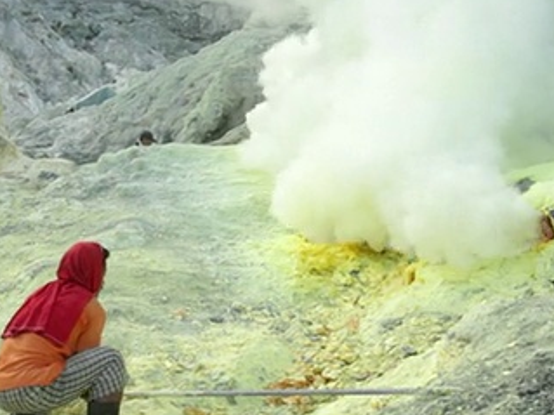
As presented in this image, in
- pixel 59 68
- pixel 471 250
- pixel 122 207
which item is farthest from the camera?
pixel 59 68

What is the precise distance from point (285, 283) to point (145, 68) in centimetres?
1934

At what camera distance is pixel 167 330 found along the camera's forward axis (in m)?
5.22

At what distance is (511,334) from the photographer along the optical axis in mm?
4170

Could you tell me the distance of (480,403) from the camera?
3.48m

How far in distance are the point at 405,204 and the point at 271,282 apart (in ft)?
2.85

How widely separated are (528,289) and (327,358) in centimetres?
117

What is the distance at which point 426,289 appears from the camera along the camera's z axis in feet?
18.5

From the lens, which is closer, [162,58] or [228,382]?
[228,382]

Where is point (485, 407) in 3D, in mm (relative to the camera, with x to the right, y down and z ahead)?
(656, 630, 3444)

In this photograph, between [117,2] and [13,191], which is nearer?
[13,191]

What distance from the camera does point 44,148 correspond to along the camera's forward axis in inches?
546

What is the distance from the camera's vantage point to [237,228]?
7.05 meters

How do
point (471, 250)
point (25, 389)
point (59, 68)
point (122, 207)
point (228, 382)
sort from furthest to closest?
point (59, 68) → point (122, 207) → point (471, 250) → point (228, 382) → point (25, 389)

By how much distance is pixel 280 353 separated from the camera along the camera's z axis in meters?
5.05

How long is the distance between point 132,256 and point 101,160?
2.56 m

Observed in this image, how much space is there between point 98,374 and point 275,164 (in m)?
4.59

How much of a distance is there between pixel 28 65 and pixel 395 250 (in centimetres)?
1825

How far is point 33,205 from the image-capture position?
7905mm

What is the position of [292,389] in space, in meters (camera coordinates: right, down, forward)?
(0.06, 0.72, 4.31)

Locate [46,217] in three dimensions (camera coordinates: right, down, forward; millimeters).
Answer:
(-1608, 72, 7515)

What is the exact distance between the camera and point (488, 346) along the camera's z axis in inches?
164

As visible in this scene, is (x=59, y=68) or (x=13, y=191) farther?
(x=59, y=68)
